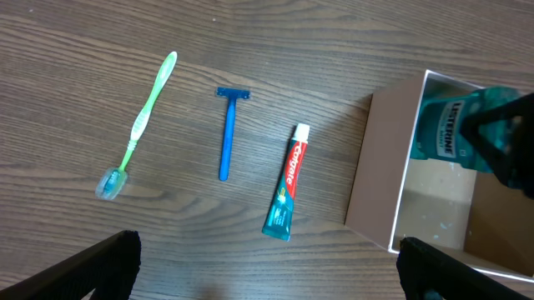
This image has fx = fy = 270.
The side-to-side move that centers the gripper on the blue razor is 4 centimetres left.
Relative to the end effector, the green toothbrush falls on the left.
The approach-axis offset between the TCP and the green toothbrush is 18 centimetres.
